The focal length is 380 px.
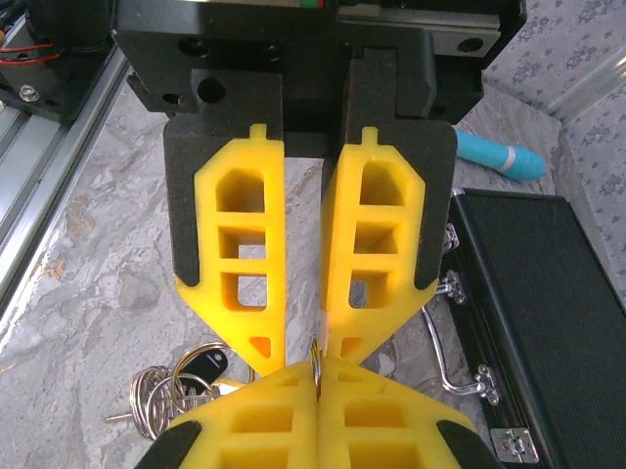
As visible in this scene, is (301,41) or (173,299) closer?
(301,41)

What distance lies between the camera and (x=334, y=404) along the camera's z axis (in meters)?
0.069

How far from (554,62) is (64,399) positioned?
851 mm

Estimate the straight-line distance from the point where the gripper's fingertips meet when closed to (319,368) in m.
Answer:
0.012

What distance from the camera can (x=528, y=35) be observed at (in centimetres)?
64.5

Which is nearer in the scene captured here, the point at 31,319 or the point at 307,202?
the point at 31,319

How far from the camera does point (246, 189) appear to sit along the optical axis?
94mm

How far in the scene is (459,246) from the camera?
386 millimetres

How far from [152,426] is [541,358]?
0.324 meters

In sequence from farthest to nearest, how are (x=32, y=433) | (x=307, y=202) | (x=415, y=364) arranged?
(x=307, y=202), (x=415, y=364), (x=32, y=433)

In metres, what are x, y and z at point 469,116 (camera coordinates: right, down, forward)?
(0.246, -0.189, 0.605)

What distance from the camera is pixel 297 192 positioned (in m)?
0.395

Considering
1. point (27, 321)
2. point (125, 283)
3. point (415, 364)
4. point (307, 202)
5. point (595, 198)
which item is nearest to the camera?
point (27, 321)

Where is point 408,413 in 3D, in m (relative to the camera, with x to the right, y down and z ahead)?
(0.016, 0.031, 0.065)

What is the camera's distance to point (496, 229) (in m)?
0.397

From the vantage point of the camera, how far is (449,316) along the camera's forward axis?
0.403 meters

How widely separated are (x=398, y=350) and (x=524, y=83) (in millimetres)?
632

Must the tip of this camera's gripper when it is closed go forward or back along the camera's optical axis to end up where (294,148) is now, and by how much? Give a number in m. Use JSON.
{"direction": "forward", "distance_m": 0.038}

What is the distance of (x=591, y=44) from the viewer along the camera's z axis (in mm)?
652

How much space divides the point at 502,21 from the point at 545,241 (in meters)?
0.393

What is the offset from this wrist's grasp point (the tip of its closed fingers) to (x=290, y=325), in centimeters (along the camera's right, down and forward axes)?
(-2.1, 4.2, 23.4)

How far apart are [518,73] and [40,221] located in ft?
2.573

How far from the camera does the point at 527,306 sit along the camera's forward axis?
0.363 metres

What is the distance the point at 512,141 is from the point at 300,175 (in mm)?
414

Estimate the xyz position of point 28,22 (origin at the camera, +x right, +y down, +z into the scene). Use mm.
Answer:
(-255, -189, 338)

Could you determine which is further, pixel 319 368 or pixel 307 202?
pixel 307 202

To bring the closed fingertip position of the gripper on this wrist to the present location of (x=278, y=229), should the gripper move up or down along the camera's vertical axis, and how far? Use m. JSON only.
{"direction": "up", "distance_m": 0.037}
